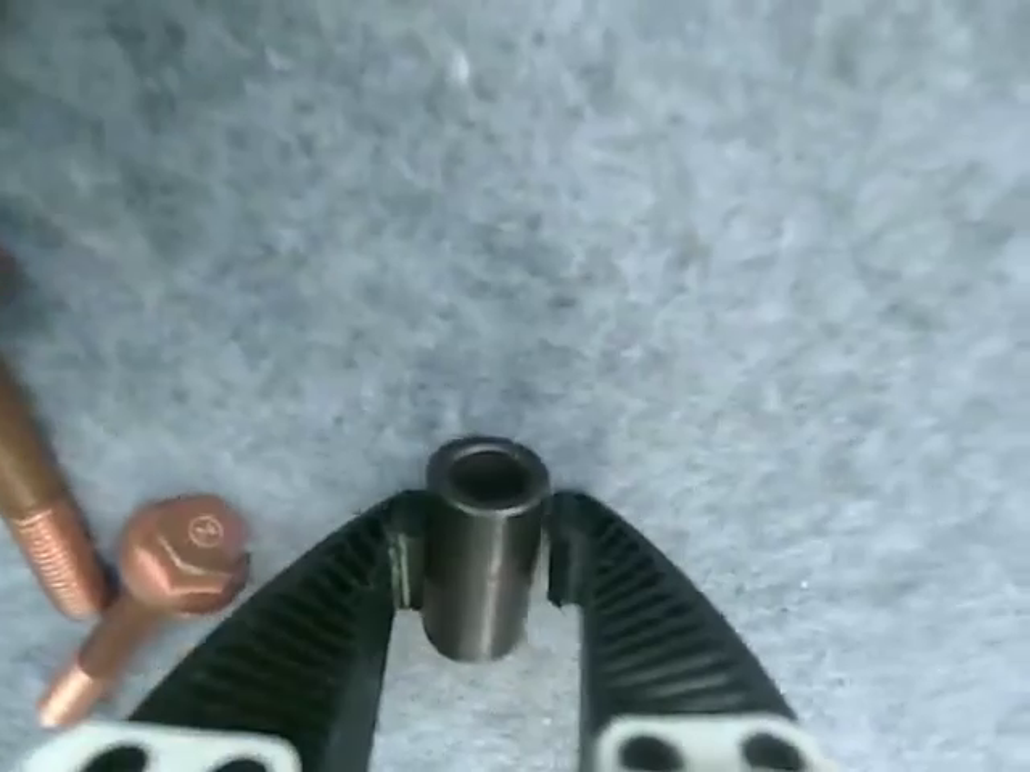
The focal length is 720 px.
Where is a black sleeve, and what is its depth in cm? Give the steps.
Pixel: (480, 549)
Edges: (422, 545), (538, 554)
Apparent size = sqrt((538 - 422)^2 + (554 - 545)^2) = 116 px
True size: about 1.8 cm
Depth = focal length * true size / apparent size = 720 * 1.8 / 116 = 11.2 cm
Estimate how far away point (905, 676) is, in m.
0.14
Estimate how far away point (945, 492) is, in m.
0.11
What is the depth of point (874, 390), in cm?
10.3
